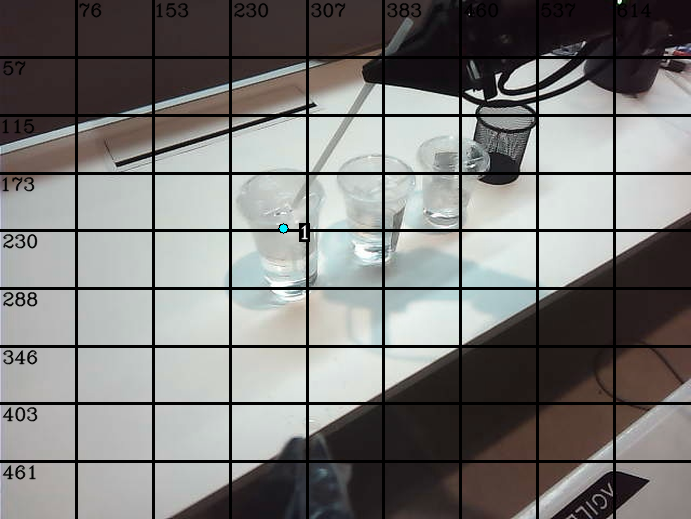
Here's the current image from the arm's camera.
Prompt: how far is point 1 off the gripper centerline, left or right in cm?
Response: left by 7.1

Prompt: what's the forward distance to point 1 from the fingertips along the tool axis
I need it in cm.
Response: 40.7

